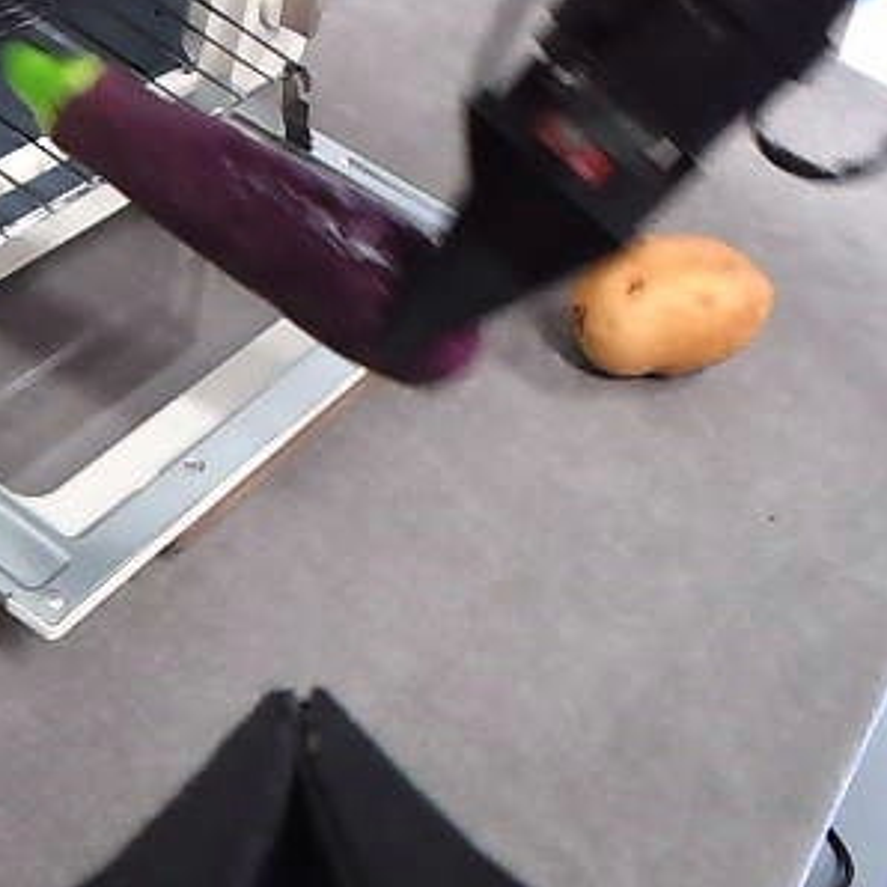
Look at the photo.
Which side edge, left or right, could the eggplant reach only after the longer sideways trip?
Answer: Right.
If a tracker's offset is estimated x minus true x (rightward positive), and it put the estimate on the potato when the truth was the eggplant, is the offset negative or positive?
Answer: Positive.
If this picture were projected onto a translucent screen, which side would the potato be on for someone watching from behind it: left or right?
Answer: Left.
